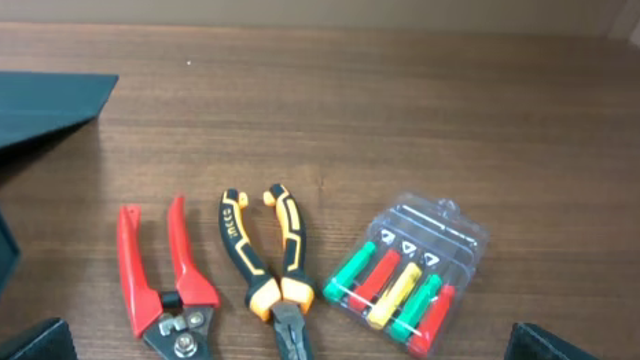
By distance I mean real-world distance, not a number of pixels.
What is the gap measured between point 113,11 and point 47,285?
0.410 m

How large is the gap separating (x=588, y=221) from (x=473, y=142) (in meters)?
0.116

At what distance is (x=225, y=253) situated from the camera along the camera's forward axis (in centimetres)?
29.9

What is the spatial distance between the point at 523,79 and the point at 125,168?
1.466 feet

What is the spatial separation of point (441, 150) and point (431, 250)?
5.48 inches

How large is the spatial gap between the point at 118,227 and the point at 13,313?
0.251 ft

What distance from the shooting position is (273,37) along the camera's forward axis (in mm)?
562

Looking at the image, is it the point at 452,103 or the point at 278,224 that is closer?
the point at 278,224

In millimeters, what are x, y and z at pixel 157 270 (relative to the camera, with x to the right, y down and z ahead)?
(-106, 59, 283)

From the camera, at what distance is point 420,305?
269mm

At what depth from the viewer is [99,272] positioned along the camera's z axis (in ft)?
0.906

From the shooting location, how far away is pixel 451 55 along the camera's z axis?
0.565 metres

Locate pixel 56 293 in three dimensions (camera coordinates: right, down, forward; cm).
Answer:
(-16.1, 7.0, 26.2)

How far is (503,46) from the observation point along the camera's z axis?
0.599m

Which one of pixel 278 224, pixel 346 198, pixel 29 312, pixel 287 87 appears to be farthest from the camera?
pixel 287 87

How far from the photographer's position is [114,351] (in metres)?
0.239

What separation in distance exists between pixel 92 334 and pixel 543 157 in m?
0.391

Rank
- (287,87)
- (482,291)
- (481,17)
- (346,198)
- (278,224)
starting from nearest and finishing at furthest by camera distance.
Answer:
(482,291)
(278,224)
(346,198)
(287,87)
(481,17)

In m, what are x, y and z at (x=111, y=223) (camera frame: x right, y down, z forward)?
(-0.149, 0.031, 0.308)

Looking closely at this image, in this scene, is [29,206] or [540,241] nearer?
[29,206]

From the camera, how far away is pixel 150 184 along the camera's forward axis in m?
0.341

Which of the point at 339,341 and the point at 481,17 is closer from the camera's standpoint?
the point at 339,341

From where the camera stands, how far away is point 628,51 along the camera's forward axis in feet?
2.036
